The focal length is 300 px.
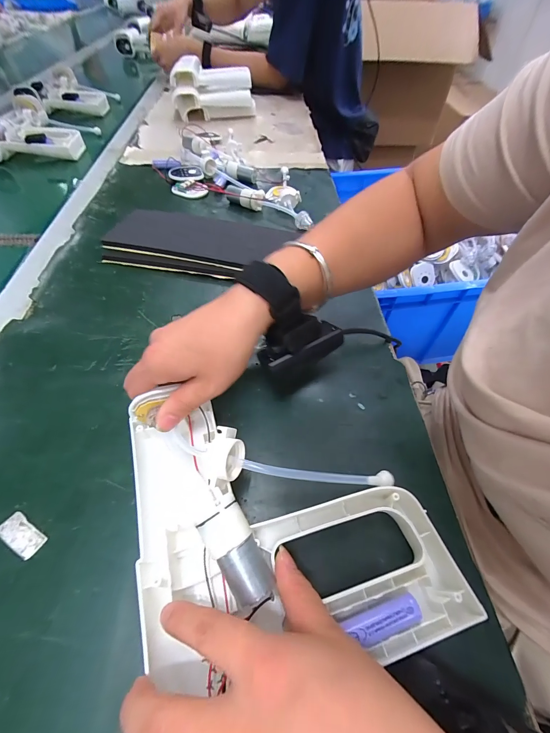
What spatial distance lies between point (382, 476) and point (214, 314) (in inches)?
6.83

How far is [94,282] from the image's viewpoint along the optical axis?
0.382m

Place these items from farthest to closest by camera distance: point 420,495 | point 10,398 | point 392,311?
point 392,311, point 10,398, point 420,495

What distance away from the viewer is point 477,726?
0.410 ft

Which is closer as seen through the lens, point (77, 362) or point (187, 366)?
point (187, 366)

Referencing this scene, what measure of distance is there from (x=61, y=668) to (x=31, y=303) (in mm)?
334

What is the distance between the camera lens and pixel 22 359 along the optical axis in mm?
300

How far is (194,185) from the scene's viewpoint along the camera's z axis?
520 mm

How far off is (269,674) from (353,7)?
4.168ft

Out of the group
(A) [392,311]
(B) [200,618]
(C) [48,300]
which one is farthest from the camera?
(A) [392,311]

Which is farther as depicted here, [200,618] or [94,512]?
[94,512]

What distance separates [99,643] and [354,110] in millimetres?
1325

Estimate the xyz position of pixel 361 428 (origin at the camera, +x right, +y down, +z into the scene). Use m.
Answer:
(0.080, 0.057, 0.267)

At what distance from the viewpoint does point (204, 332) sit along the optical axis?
0.676ft

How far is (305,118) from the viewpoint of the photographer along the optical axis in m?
0.773

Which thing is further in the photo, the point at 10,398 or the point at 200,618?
the point at 10,398

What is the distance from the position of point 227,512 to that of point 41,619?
0.137 meters

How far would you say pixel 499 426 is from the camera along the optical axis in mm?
167

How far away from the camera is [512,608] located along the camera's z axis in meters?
0.257

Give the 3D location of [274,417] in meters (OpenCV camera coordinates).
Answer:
(0.001, 0.047, 0.275)

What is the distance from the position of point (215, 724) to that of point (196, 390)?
0.528 ft

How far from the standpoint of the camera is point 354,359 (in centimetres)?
30.4

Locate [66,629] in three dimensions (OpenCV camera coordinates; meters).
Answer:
(-0.126, 0.161, 0.189)
